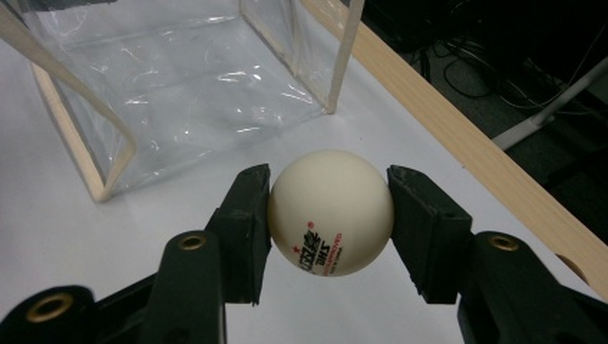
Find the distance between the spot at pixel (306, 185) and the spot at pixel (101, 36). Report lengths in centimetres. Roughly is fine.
39
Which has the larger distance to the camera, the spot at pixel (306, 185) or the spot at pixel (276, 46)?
spot at pixel (276, 46)
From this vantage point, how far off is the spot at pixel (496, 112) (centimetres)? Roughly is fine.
142
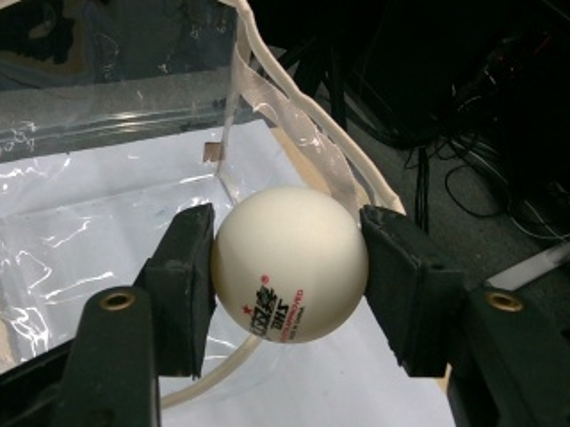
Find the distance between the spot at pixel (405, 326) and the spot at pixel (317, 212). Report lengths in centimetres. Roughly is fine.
3
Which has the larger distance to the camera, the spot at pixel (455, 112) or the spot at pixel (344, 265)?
spot at pixel (455, 112)
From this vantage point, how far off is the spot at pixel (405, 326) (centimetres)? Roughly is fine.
7
